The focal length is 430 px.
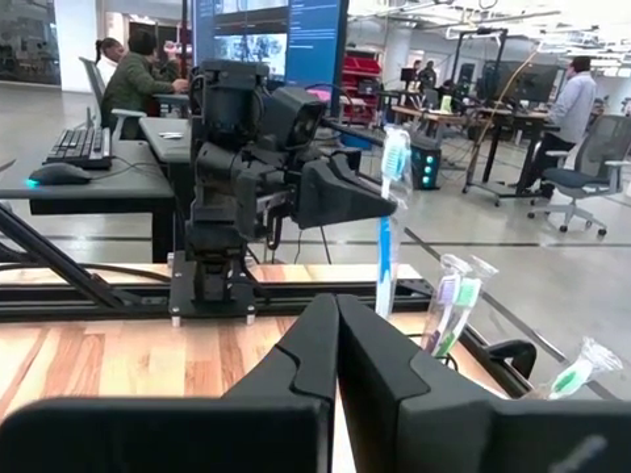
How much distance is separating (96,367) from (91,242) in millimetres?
2477

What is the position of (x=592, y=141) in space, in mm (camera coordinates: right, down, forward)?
(2593, -896, 4084)

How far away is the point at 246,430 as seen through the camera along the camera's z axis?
0.035m

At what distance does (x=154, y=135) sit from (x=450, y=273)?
95.7 centimetres

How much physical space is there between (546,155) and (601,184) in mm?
655

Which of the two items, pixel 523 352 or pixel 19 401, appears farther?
pixel 523 352

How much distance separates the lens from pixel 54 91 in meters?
5.169

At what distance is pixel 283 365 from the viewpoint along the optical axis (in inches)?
2.63

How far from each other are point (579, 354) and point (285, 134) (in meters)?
0.283

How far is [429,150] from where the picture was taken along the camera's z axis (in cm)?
513.0

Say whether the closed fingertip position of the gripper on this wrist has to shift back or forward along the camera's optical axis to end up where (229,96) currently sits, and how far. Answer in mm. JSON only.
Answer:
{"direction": "forward", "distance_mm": 287}

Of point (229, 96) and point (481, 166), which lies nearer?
point (229, 96)

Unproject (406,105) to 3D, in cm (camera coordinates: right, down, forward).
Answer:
(114.1, -164.4, 539.3)

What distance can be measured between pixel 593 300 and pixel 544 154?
2137 millimetres

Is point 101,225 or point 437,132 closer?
point 101,225

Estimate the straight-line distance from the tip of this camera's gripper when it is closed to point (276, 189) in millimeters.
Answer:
262

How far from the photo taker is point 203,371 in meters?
0.515

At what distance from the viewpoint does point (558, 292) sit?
9.754 ft

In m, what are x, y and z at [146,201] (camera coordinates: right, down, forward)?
(-0.381, -0.079, 0.940)

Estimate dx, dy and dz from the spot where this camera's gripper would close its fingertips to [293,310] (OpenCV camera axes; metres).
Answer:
(-0.040, 0.096, 0.547)

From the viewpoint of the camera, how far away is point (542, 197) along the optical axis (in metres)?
4.894

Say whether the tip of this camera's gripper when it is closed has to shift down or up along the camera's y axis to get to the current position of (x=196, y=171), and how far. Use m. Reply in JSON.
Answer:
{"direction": "up", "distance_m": 0.086}

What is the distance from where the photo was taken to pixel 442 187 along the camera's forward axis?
17.091 feet

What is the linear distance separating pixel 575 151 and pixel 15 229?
5212mm

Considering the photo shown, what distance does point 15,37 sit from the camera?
481.2 cm

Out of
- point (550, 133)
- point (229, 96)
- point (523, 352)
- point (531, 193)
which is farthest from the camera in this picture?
point (531, 193)

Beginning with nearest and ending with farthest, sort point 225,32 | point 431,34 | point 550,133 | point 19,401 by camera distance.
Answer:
point 19,401 < point 225,32 < point 550,133 < point 431,34
